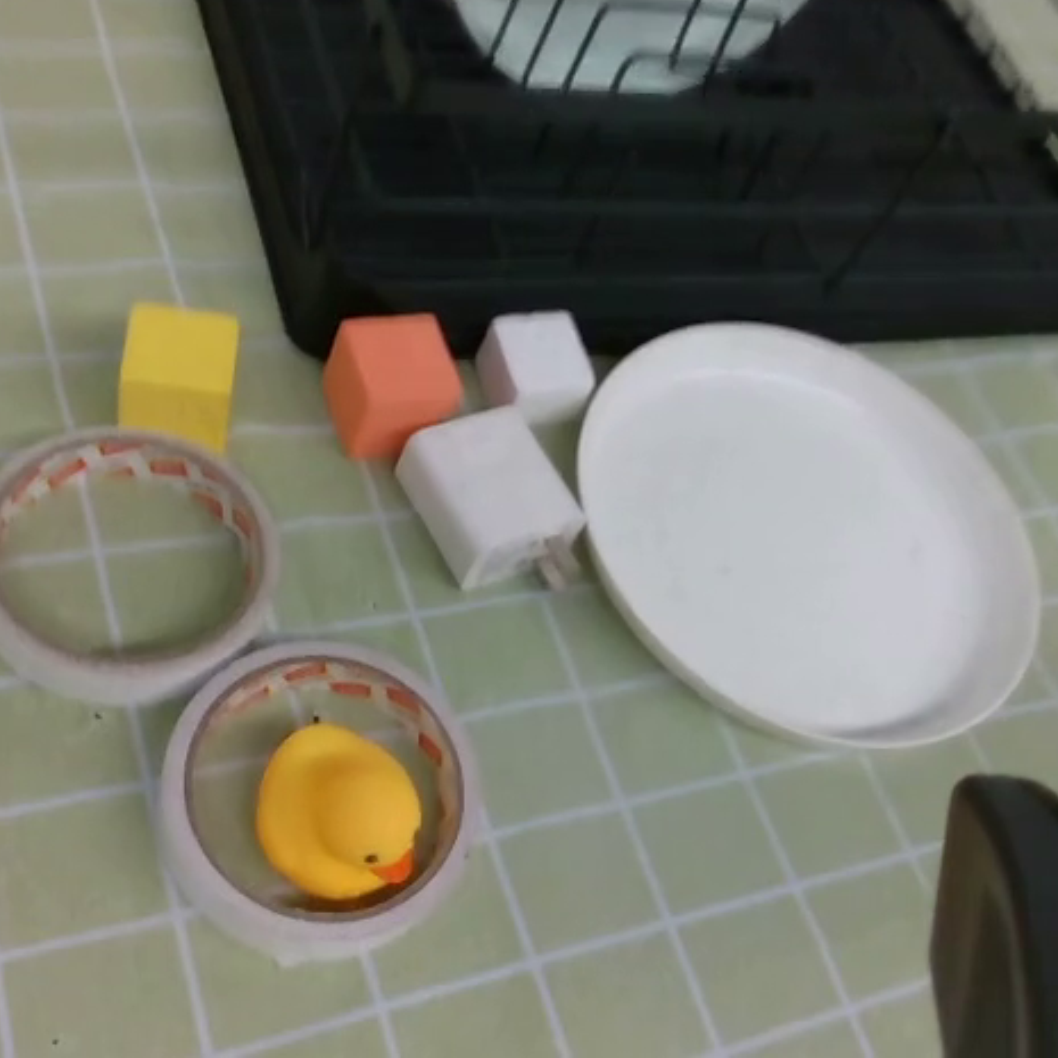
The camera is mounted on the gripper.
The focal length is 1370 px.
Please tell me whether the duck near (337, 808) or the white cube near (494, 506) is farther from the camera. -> white cube
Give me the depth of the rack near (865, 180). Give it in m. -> 0.668
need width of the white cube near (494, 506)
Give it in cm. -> 4.8
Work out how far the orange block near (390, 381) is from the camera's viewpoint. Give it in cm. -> 46.6
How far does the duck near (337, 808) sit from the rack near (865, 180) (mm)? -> 439
